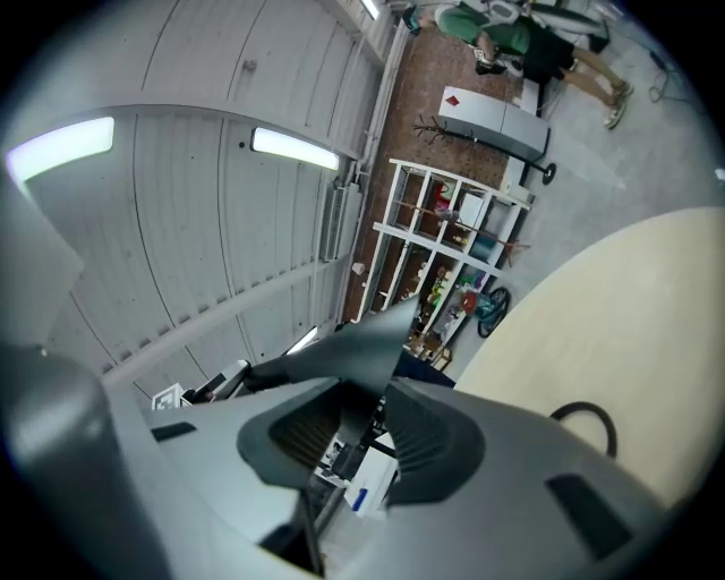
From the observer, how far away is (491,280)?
7.218 feet

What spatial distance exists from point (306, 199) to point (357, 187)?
3.077 feet

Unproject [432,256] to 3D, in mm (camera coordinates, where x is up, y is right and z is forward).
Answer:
(537, 916, 2308)

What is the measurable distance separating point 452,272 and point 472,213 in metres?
0.932

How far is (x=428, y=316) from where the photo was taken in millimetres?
2786

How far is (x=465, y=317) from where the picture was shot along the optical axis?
108.78 inches

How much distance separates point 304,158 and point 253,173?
53.8 centimetres

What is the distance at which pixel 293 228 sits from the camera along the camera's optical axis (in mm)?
2172

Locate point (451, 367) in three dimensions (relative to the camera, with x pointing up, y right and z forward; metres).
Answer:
(-1.171, 1.331, 2.433)

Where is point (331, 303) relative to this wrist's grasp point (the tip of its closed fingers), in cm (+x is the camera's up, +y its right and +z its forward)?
(-17.3, -92.7, 417.1)

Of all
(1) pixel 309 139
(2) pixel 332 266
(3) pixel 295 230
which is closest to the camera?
(1) pixel 309 139

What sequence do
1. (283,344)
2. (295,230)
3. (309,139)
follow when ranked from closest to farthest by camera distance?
(309,139)
(295,230)
(283,344)

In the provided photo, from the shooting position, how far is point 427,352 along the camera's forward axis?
10.102ft

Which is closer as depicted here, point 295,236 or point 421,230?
point 295,236

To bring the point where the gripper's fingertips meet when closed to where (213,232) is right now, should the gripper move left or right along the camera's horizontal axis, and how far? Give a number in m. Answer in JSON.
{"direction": "left", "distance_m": 1.438}

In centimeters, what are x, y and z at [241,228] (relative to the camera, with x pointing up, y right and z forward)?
(69.2, -131.9, 147.5)

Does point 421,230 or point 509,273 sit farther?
point 421,230

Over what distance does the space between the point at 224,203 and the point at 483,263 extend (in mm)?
3027

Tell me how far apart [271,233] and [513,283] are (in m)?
2.939

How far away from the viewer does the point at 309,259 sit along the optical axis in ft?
9.236

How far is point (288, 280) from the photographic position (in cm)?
230.3

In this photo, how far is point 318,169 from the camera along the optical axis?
2035 mm

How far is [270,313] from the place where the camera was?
2.408 m

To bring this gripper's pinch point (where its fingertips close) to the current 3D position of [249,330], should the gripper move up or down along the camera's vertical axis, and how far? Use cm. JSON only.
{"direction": "down", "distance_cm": 46.2}

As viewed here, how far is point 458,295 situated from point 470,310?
1.154 metres

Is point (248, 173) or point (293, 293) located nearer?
point (248, 173)

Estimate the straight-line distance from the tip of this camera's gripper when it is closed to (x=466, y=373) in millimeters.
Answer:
642
